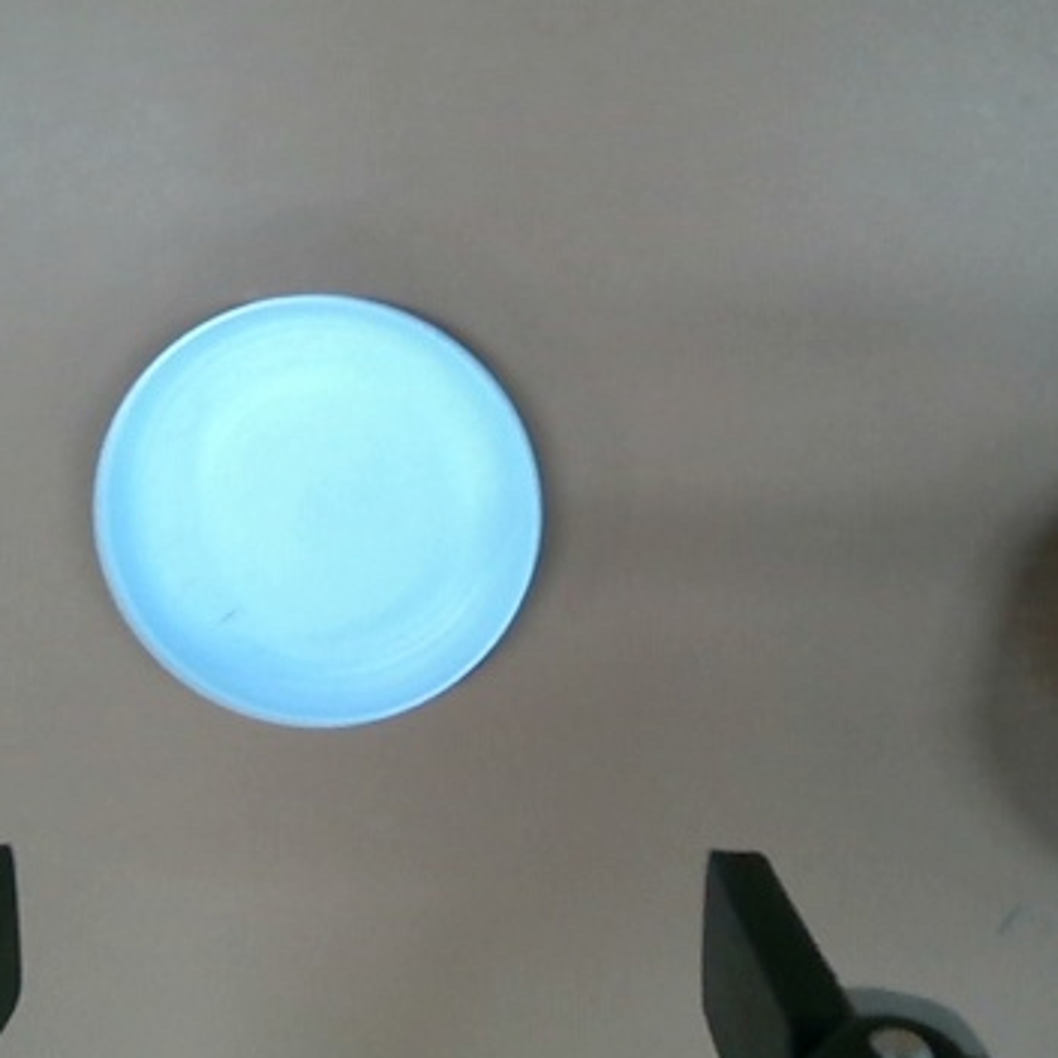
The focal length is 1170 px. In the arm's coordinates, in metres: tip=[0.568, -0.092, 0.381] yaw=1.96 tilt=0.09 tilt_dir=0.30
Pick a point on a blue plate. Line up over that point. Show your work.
Blue plate: at (320, 509)
Going straight down, the gripper lands at: (418, 469)
Error right in the image ~ -0.046 m
Error up in the image ~ -0.019 m
Image right, in the arm's axes = (cos(yaw), sin(yaw)) = (cos(1.96), sin(1.96)) = (-0.379, 0.925)
Image up, in the arm's axes = (-sin(yaw), cos(yaw)) = (-0.925, -0.379)
Move = error right * image right + error up * image up = -0.046 * (-0.379, 0.925) + (-0.019) * (-0.925, -0.379) = (0.035, -0.035) m
Target = tip + move = (0.568, -0.092) + (0.035, -0.035) = (0.603, -0.127) m
Length of the move = sqrt(0.035**2 + (-0.035)**2) = 0.049 m
Lined up to begin with (within 0.02 m)? 0.049 >= 0.02, so no
